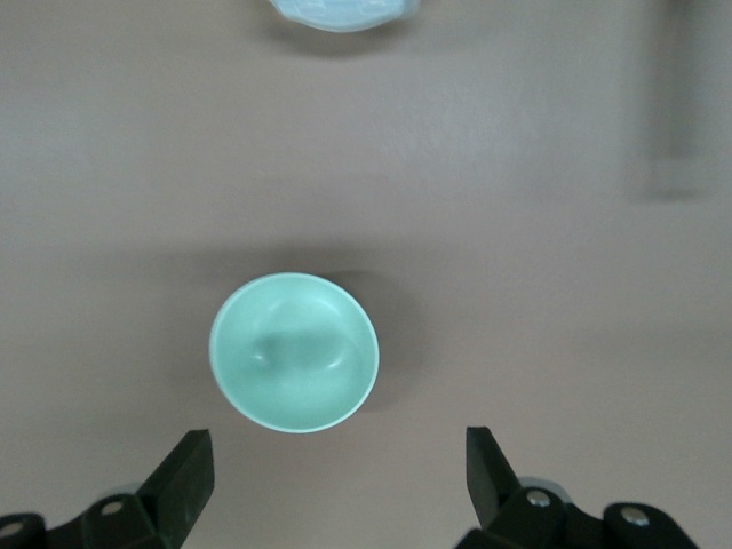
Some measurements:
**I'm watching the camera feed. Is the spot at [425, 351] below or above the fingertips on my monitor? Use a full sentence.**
In the picture, the spot at [425, 351] is above the fingertips.

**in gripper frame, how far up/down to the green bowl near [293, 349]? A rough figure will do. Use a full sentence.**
For the arm to point straight at the green bowl near [293, 349], its up/down shift in the tool frame is 3 centimetres down.

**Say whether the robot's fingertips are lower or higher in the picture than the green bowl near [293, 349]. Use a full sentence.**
The robot's fingertips are lower in the picture.

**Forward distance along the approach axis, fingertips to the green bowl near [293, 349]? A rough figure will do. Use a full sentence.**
Along where the gripper points, the separation between its tips and the green bowl near [293, 349] is 24 centimetres.

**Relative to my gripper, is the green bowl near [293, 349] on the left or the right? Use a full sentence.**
In this image, the green bowl near [293, 349] sits on the gripper's left.

